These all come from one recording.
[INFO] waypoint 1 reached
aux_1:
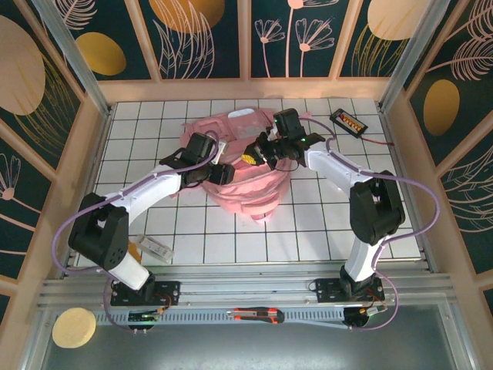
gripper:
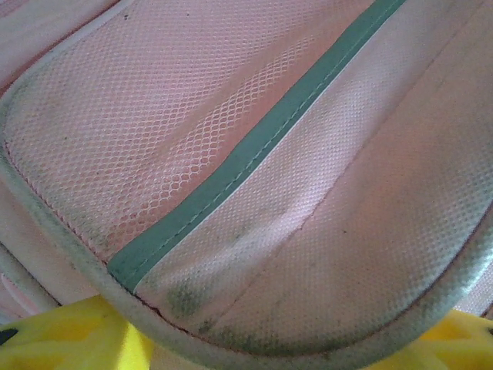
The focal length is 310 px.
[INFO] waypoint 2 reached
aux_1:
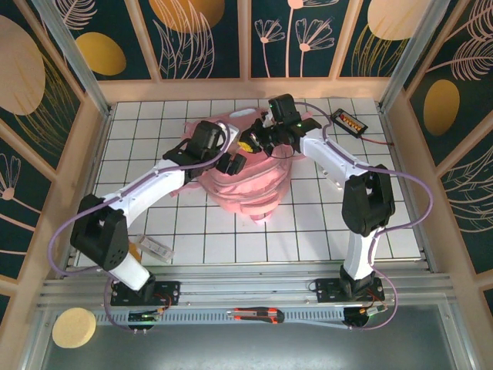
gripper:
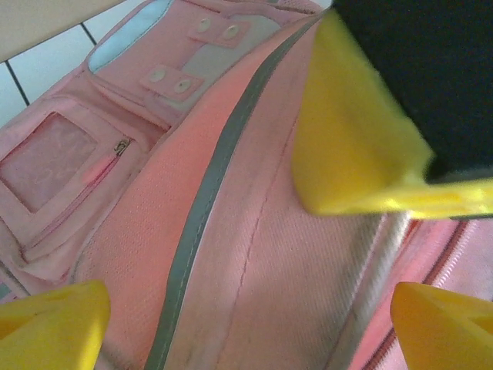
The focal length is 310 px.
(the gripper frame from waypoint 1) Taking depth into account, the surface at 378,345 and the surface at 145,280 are five centimetres apart.
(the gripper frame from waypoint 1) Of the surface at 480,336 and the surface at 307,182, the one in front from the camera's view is the surface at 480,336.
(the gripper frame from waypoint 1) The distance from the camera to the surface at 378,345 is six centimetres.
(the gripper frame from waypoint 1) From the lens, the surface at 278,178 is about nine centimetres away.
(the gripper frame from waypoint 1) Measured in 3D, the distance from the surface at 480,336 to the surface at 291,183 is six centimetres.
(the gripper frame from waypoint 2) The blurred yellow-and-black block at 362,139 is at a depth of five centimetres.
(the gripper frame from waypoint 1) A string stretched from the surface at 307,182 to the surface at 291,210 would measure one centimetre.
